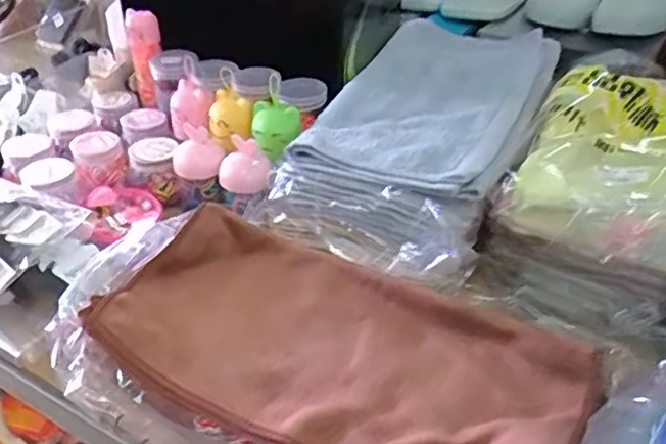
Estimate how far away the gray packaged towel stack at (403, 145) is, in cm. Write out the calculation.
Endpoints: (247, 215), (558, 44)
Real size ≈ 36.0 cm
Size in pixels = √((558 - 247)² + (215 - 44)²) = 355 px
Focal length ≈ 630 px
Distance = focal length · real size / size in pixels = 630 · 36.0 / 355 = 63.9 cm
